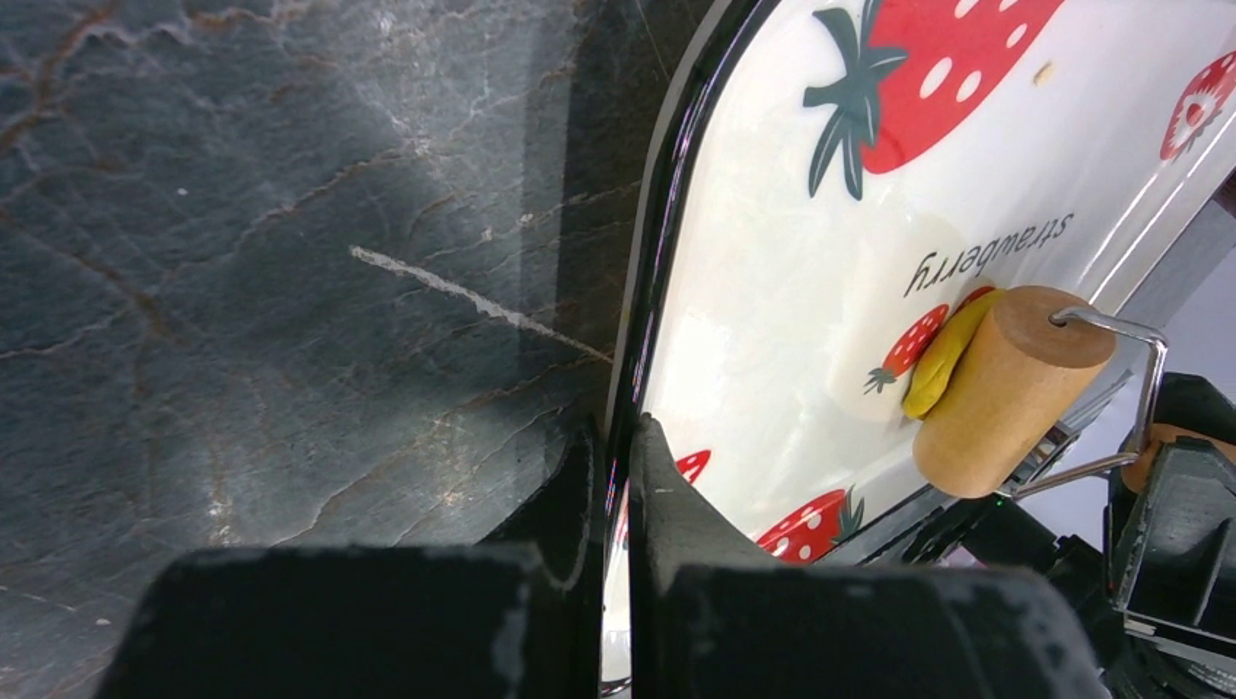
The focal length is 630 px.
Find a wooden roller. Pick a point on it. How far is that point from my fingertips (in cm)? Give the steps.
Where the fingertips would meet: at (619, 430), depth: about 14.9 cm
Wooden roller: at (1032, 363), depth: about 21.7 cm
Forward = object depth - fingertip depth = 21.7 - 14.9 = 6.8 cm
Right of the fingertips: about 14.2 cm
Down from the fingertips: about -1.5 cm
Total distance = sqrt(forward^2 + right^2 + down^2) = sqrt(6.8^2 + 14.2^2 + (-1.5)^2) = 15.8 cm
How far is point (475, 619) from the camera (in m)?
0.032
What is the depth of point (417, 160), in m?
0.090
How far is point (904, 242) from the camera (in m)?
0.184
